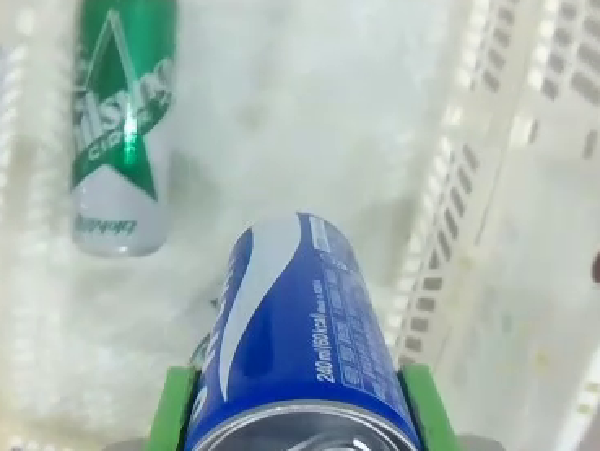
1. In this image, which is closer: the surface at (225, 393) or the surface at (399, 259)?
the surface at (225, 393)
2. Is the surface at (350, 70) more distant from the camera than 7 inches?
yes
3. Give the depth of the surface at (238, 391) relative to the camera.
4.4 inches
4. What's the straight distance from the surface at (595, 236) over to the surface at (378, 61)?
7.3 inches
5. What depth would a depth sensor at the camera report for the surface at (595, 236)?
6.7 inches
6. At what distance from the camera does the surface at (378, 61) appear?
12.6 inches
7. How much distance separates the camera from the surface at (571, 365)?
6.6 inches
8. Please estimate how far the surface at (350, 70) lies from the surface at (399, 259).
4.4 inches
